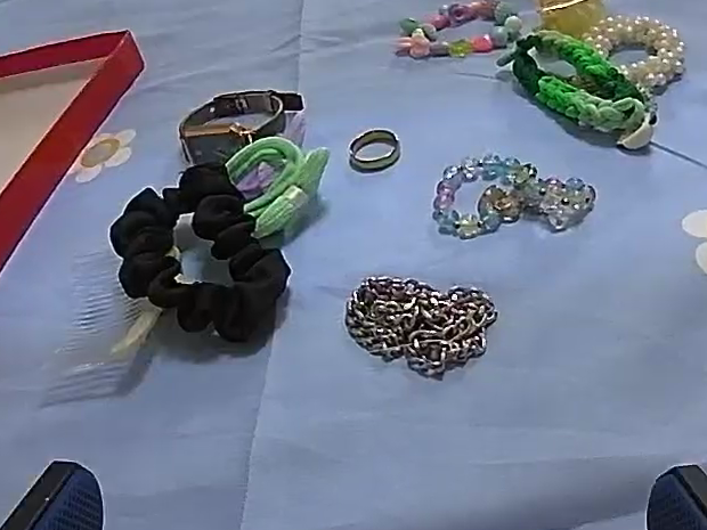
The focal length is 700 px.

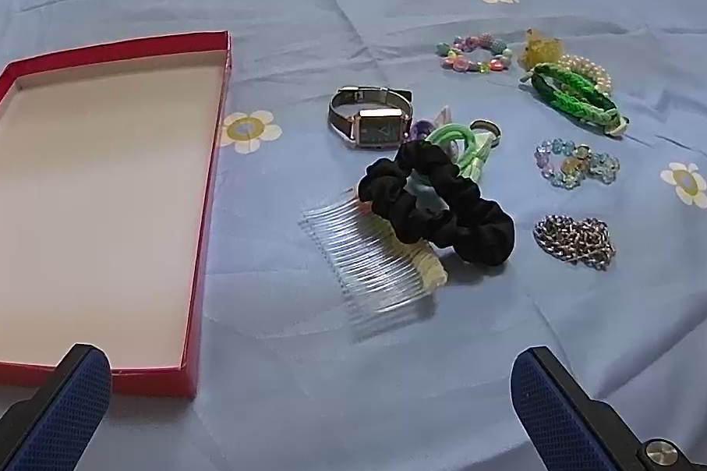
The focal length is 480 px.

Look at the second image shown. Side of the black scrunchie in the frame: right.
